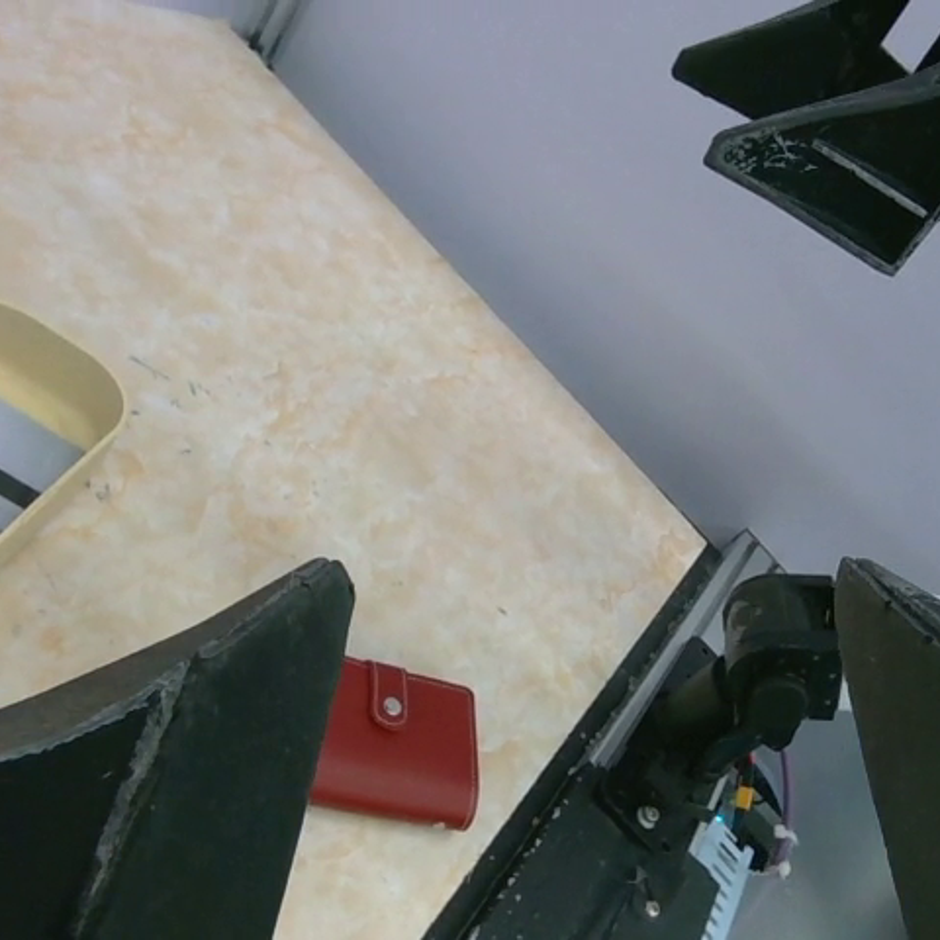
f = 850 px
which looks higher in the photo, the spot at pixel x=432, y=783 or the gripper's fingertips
the gripper's fingertips
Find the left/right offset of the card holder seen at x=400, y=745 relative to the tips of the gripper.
left by 4 inches
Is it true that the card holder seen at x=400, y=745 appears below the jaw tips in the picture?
yes
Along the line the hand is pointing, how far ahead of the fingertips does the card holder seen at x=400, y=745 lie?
approximately 3 inches
